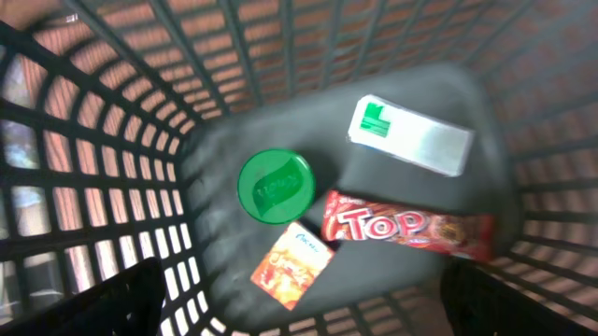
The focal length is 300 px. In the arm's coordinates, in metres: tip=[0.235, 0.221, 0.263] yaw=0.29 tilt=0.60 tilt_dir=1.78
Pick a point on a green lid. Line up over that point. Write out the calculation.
Green lid: pixel (277, 181)
Going straight down, the gripper lands at: (287, 231)
Gap right in the image ≈ -0.010 m
Gap up in the image ≈ 0.045 m
Image right, in the arm's axes = (cos(yaw), sin(yaw)) = (cos(0.29), sin(0.29)) = (0.958, 0.286)
Image up, in the arm's axes = (-sin(yaw), cos(yaw)) = (-0.286, 0.958)
Move = gap right · image right + gap up · image up = -0.010 · (0.958, 0.286) + 0.045 · (-0.286, 0.958) = (-0.022, 0.040) m
Target = tip + move = (0.235, 0.221) + (-0.022, 0.040) = (0.213, 0.261) m
Length of the move = √((-0.022)² + 0.040²) = 0.046 m
Lined up to begin with (within 0.02 m)? 0.046 ≥ 0.02, so no
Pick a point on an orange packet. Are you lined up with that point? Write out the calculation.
Orange packet: pixel (297, 258)
Going straight down, the gripper lands at: (287, 231)
Gap right in the image ≈ 0.011 m
Gap up in the image ≈ -0.025 m
Image right, in the arm's axes = (cos(yaw), sin(yaw)) = (cos(0.29), sin(0.29)) = (0.958, 0.286)
Image up, in the arm's axes = (-sin(yaw), cos(yaw)) = (-0.286, 0.958)
Move = gap right · image right + gap up · image up = 0.011 · (0.958, 0.286) + (-0.025) · (-0.286, 0.958) = (0.018, -0.021) m
Target = tip + move = (0.235, 0.221) + (0.018, -0.021) = (0.253, 0.200) m
Length of the move = √(0.018² + (-0.021)²) = 0.028 m
Lined up (within 0.02 m)? 0.028 ≥ 0.02, so no
